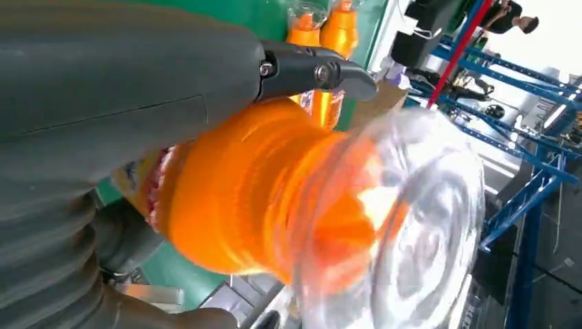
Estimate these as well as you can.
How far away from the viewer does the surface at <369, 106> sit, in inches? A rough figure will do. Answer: Its depth is about 37 in.
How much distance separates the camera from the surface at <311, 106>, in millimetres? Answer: Somewhere near 538 mm.
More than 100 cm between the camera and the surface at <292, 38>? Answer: No
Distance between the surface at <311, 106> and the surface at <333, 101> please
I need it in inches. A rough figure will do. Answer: 4 in
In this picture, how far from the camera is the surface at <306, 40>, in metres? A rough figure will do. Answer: About 0.44 m from the camera.
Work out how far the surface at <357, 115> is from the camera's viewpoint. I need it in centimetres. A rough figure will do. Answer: Close to 95 cm.
